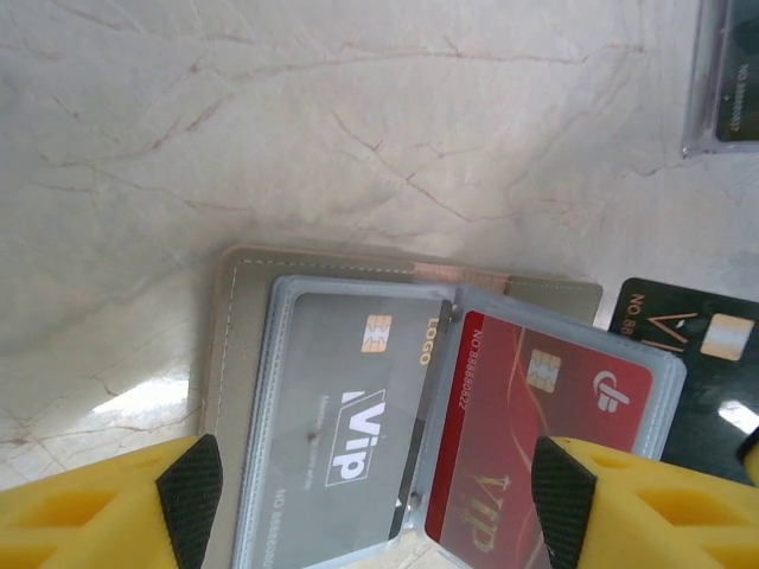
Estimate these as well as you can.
**Lateral shift needed to align the end effector with the black credit card @ (354,360)? (in cm)**
left by 0.6 centimeters

**Lateral shift needed to align the end effector with the red credit card @ (528,384)? (in cm)**
right by 4.4 centimeters

**Report the distance the black credit card @ (354,360) lies ahead of the fingertips along the gripper's heading. (in cm)**
about 4.5 centimeters

